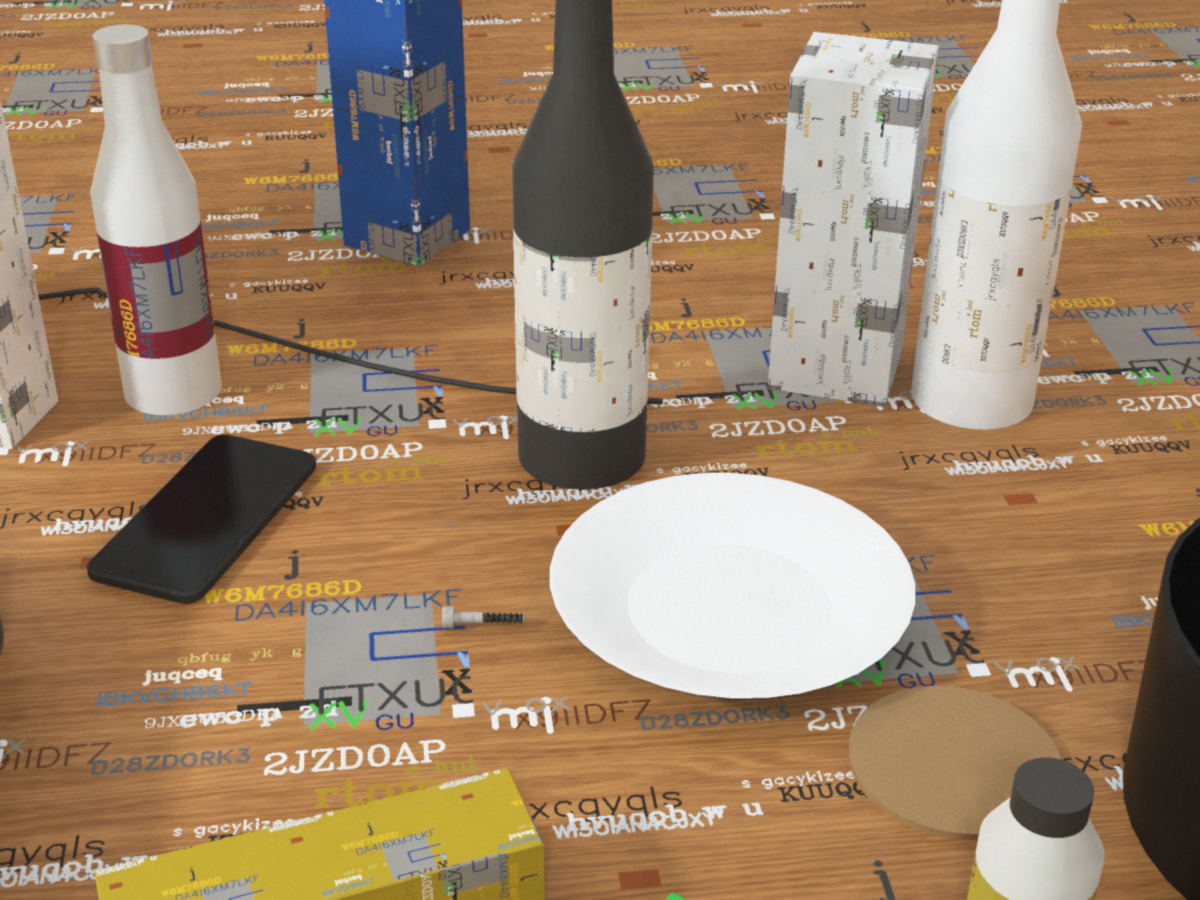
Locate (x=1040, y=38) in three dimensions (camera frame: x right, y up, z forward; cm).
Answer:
(24.0, 22.4, 95.1)

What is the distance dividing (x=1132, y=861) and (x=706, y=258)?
59.5cm

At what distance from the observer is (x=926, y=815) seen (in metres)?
0.789

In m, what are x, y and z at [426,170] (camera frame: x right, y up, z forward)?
(-0.120, 0.193, 1.206)

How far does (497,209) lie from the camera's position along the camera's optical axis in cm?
131.2

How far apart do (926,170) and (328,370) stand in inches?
20.95

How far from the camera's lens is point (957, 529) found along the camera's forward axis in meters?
0.978

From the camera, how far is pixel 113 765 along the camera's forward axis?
0.817 m

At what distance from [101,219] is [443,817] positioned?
0.452 meters

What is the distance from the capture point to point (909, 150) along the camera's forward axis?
0.989 meters

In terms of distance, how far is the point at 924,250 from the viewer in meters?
1.262

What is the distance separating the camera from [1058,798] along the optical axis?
65.9 centimetres

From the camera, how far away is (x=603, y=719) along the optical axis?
84.6 cm

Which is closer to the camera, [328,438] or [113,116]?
[113,116]

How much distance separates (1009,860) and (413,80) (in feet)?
2.282

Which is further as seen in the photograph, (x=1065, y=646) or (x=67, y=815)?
(x=1065, y=646)

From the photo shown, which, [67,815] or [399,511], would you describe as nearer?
[67,815]

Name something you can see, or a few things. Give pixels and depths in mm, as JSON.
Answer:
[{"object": "coaster", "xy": [942, 756], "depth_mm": 821}, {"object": "box", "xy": [849, 215], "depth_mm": 1021}]
